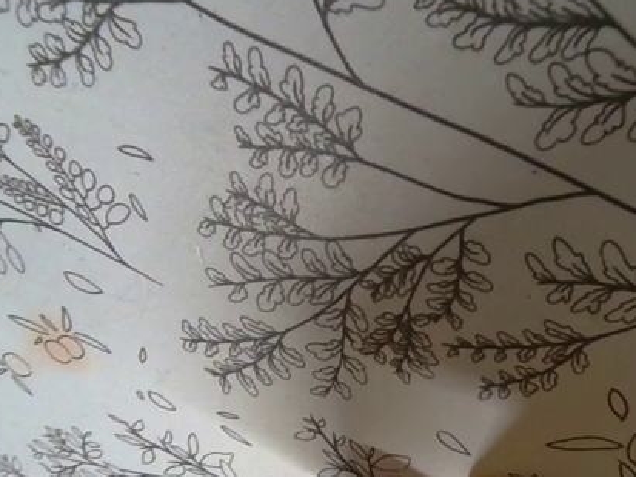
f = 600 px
Estimate how far from the lens pixel 16,346 is. A rough figure will do.
roughly 112 millimeters
How far is pixel 302,162 from where the picture was taken? A rough figure will do.
roughly 72 millimeters
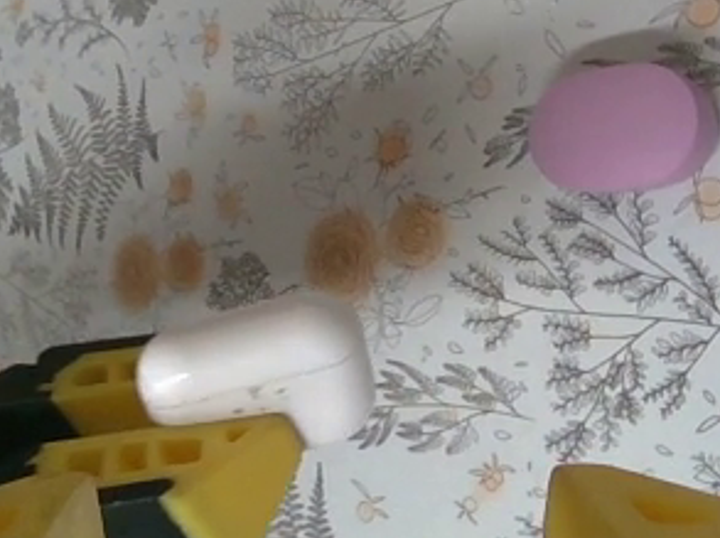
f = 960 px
Estimate how far from the lens pixel 706,379 is. A rough figure will do.
roughly 318 millimeters
How far is pixel 613,399 from where the picture was taken? A rough figure will do.
roughly 339 millimeters
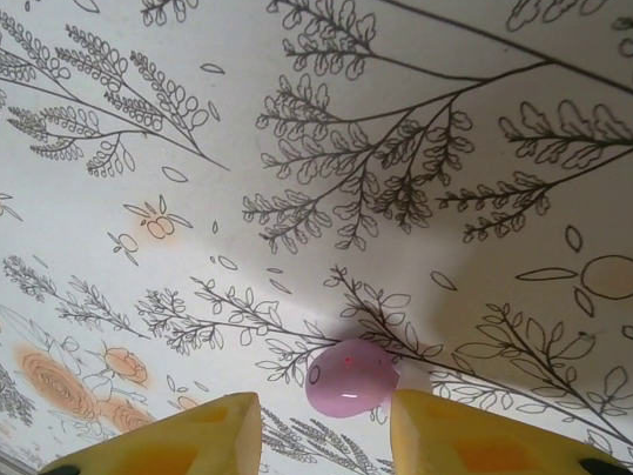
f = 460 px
Estimate how far from the lens pixel 78,335 is. A rough figure will do.
roughly 160 millimeters
How far is pixel 547,96 from where the picture was taken? A rough figure will do.
roughly 65 millimeters
